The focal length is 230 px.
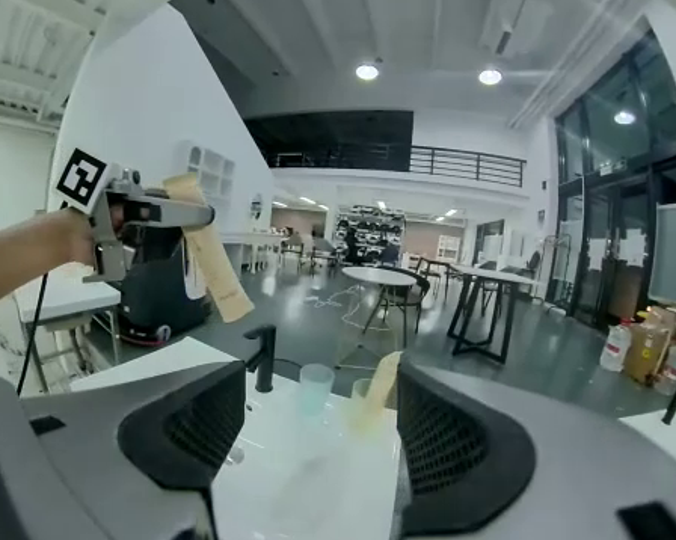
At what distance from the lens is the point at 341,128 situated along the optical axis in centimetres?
715.8

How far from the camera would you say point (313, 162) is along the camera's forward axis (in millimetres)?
6999

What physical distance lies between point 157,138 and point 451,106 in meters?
6.972

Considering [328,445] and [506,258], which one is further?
[506,258]

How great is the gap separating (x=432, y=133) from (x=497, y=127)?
1940 mm

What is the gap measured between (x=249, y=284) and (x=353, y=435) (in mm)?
3246

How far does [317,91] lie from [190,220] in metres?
7.786

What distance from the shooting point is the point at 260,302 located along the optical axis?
267.0cm

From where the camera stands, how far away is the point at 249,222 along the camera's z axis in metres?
4.210

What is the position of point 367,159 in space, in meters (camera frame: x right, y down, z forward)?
(0.937, -3.377, 6.466)

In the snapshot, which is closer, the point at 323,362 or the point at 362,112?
the point at 323,362

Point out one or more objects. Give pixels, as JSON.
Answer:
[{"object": "sink", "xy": [304, 490]}]

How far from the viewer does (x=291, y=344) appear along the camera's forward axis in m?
1.796

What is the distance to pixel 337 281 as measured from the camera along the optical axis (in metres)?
4.579

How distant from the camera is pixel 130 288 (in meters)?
1.181

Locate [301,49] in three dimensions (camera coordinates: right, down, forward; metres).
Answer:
(-0.922, -6.062, 4.576)

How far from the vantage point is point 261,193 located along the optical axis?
14.742 ft

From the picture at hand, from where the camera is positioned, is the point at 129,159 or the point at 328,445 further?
the point at 129,159
